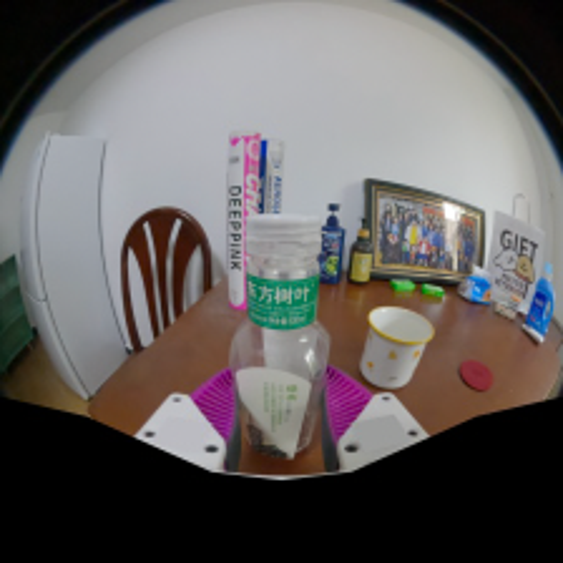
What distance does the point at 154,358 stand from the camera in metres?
0.29

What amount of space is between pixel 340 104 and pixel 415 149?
33.9 centimetres

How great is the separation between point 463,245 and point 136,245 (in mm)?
1281

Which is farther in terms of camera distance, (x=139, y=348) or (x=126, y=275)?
(x=139, y=348)

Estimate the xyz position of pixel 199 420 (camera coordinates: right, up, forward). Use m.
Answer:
(-0.036, -0.060, 0.075)

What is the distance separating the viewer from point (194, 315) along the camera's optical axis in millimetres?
437

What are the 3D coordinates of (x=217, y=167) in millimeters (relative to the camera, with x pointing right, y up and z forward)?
(-246, 425, 721)

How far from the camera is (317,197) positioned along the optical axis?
2.398 ft

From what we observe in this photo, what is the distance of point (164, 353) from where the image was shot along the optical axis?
310mm

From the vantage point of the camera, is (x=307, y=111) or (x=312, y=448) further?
(x=307, y=111)

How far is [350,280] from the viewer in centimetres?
65.9

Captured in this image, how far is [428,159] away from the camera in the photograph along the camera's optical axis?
2.046 ft

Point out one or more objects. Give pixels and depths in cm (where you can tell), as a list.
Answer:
- paper cup [395, 345]: 22.9 cm
- clear water bottle [282, 353]
- wooden table [466, 403]

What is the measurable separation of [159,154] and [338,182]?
2.444 ft

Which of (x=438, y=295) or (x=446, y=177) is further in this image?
(x=446, y=177)

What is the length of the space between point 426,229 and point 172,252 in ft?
3.06

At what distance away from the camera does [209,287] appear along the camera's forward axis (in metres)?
0.72

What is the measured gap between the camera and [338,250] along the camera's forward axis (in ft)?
2.00
